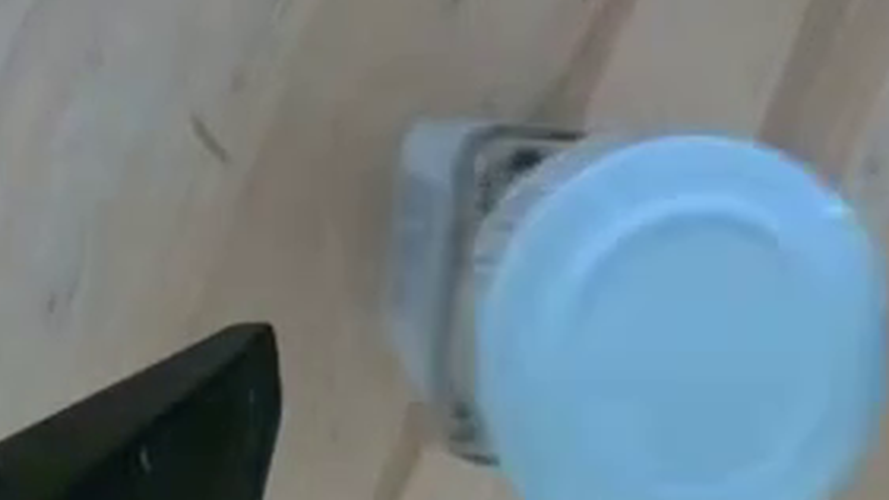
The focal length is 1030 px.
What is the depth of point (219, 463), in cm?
9.3
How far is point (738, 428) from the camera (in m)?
0.104
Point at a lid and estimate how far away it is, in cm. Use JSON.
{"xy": [684, 305], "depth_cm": 10.3}
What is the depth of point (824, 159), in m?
0.225
